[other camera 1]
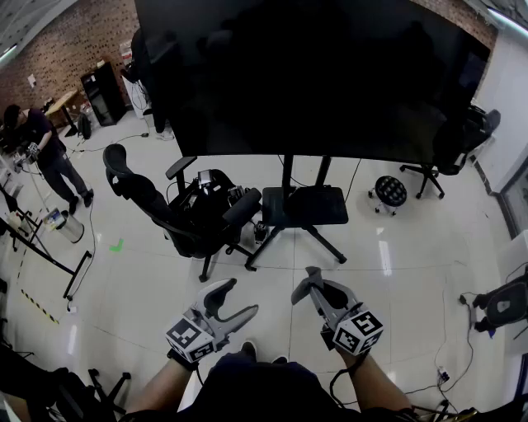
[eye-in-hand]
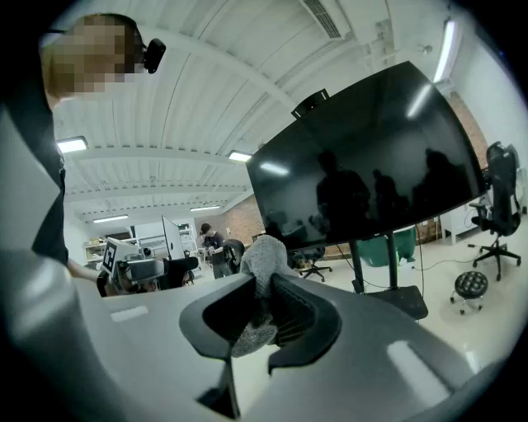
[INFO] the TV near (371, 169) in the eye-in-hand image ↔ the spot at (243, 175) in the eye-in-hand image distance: 12 ft
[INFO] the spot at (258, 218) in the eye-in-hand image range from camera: 14 ft
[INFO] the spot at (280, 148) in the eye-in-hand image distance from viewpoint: 2 ft
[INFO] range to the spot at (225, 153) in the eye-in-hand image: 8 ft
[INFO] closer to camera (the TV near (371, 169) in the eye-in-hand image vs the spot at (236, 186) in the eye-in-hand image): The TV near (371, 169) in the eye-in-hand image
